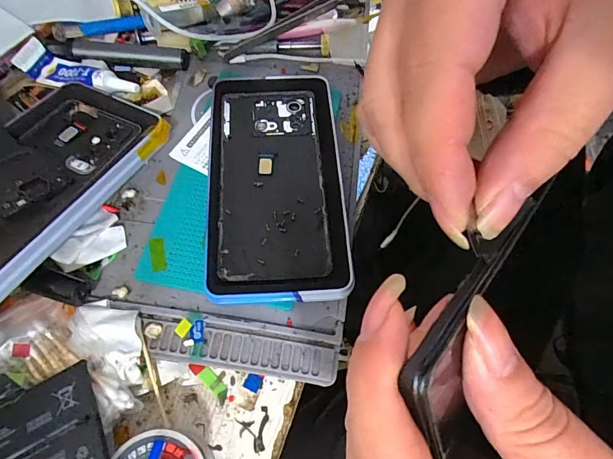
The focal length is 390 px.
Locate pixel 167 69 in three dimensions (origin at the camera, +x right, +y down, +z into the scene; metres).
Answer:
(-0.124, -0.141, 0.343)

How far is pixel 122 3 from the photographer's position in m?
0.345

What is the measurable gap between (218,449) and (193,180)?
185 millimetres

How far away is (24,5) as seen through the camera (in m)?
0.317

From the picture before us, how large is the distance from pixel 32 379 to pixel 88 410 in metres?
0.046

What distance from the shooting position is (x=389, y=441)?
0.310 feet

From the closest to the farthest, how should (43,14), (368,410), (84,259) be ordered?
(368,410) → (84,259) → (43,14)

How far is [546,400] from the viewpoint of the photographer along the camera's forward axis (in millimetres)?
108

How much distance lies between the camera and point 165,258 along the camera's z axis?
0.879 ft

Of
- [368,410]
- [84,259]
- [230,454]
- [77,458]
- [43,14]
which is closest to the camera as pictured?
[368,410]

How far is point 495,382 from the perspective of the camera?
0.106 metres

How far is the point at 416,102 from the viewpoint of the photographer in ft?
0.365

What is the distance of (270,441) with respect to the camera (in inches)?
9.15

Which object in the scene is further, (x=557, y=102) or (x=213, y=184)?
(x=213, y=184)

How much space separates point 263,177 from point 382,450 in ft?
0.727

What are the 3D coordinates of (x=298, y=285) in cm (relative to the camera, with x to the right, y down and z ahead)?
(-0.5, 3.6, 25.0)

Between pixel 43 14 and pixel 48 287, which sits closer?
pixel 48 287

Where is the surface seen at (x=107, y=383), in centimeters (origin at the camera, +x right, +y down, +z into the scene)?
(-11.5, 8.9, 22.1)

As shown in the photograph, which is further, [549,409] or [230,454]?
[230,454]

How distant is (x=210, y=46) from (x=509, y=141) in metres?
0.304

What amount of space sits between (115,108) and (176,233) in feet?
0.349

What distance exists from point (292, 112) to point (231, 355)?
0.193m

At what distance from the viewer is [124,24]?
350 mm
